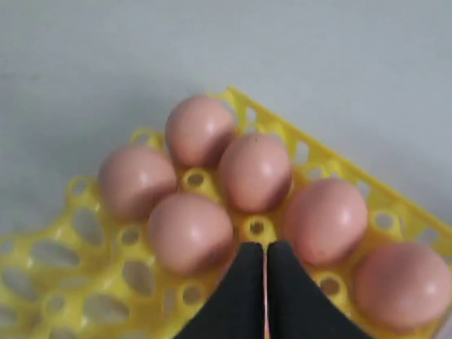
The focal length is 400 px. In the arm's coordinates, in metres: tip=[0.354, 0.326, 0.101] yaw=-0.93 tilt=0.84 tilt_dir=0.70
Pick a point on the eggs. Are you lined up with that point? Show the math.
Eggs: pixel (190, 232)
Spot straight below the gripper: (270, 321)
Gap right in the image ~ -0.035 m
Gap up in the image ~ 0.030 m
Image right, in the arm's axes = (cos(yaw), sin(yaw)) = (cos(-0.93), sin(-0.93)) = (0.598, -0.802)
Image up, in the arm's axes = (-sin(yaw), cos(yaw)) = (0.802, 0.598)
Move = gap right * image right + gap up * image up = -0.035 * (0.598, -0.802) + 0.030 * (0.802, 0.598) = (0.003, 0.046) m
Goal = tip + move = (0.354, 0.326) + (0.003, 0.046) = (0.357, 0.372) m
Distance to move = sqrt(0.003**2 + 0.046**2) = 0.046 m
Lined up (within 0.02 m)? 0.046 >= 0.02, so no
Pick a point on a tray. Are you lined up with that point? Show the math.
Tray: pixel (50, 305)
Spot straight below the gripper: (270, 321)
Gap right in the image ~ -0.106 m
Gap up in the image ~ 0.003 m
Image right, in the arm's axes = (cos(yaw), sin(yaw)) = (cos(-0.93), sin(-0.93)) = (0.598, -0.802)
Image up, in the arm's axes = (-sin(yaw), cos(yaw)) = (0.802, 0.598)
Move = gap right * image right + gap up * image up = -0.106 * (0.598, -0.802) + 0.003 * (0.802, 0.598) = (-0.061, 0.087) m
Goal = tip + move = (0.354, 0.326) + (-0.061, 0.087) = (0.293, 0.413) m
Distance to move = sqrt((-0.061)**2 + 0.087**2) = 0.106 m
Lined up (within 0.02 m)? 0.106 >= 0.02, so no
